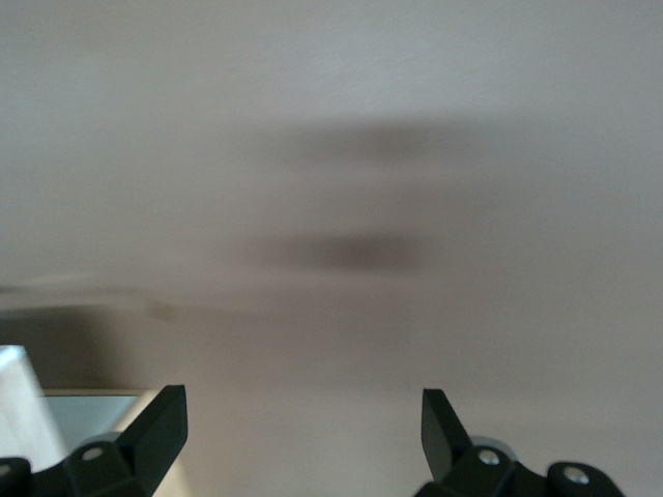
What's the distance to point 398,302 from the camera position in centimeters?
roughly 39.5 cm

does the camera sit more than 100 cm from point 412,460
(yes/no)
no

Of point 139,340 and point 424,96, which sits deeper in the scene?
point 139,340

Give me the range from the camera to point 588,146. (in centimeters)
roughly 32.5 cm

